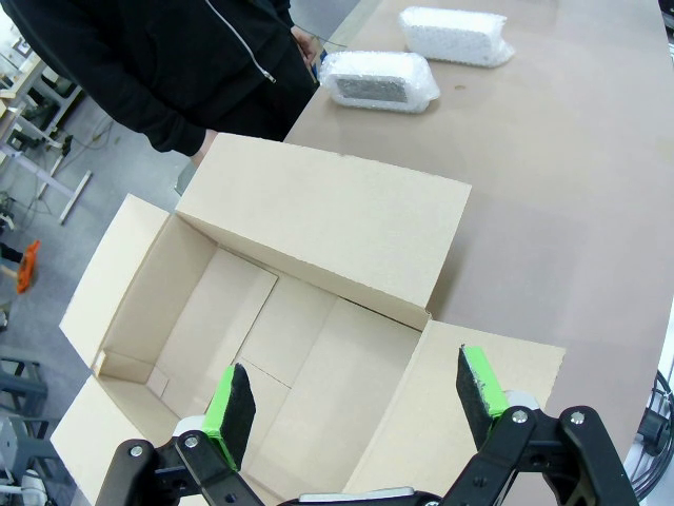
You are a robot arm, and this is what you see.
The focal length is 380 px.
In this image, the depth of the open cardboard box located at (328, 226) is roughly 36.9cm.
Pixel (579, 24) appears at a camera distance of 49.0cm.
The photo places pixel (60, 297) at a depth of 210.9cm.
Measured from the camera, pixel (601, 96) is 43.0cm away.
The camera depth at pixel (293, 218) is 38.8cm.
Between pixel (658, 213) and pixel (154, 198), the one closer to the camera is pixel (658, 213).
